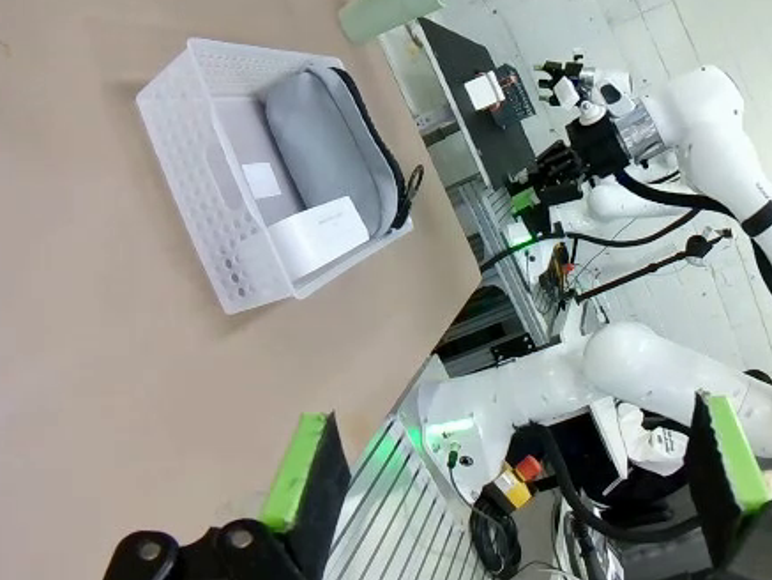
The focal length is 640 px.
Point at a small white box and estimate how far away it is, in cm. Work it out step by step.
Pixel: (329, 234)
Edge pixels: (308, 210), (332, 261)
Size in the image = √((332 − 308)² + (261 − 210)²) = 56 px
Real size ≈ 4.7 cm
Depth = focal length × real size ÷ size in the image = 640 × 4.7 ÷ 56 = 53.7 cm
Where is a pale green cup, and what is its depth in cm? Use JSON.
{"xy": [394, 2], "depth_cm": 96.3}
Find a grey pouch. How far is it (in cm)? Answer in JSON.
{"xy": [324, 140], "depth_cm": 63.9}
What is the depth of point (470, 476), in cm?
98.5
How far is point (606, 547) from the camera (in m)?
1.176
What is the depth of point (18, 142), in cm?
33.6
